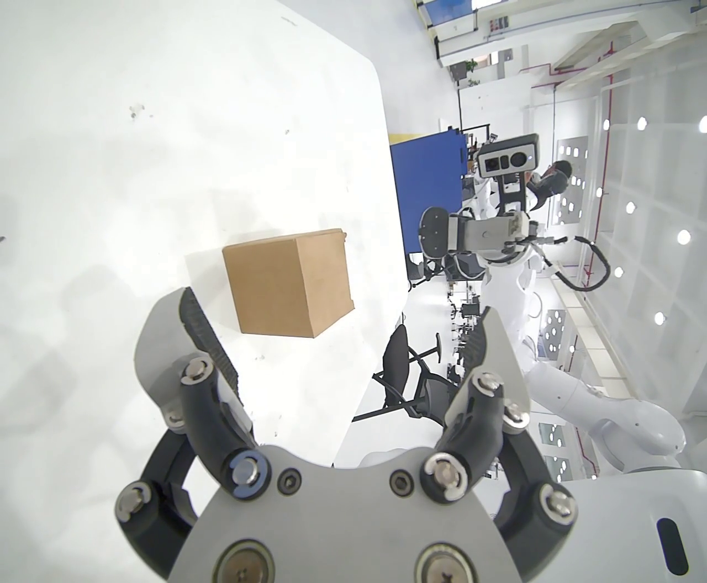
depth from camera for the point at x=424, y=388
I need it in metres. 1.65 metres
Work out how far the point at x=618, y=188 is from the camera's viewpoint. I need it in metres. 4.98 metres
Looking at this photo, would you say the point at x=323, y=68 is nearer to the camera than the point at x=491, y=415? No
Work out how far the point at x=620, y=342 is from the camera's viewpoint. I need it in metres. 5.14 metres
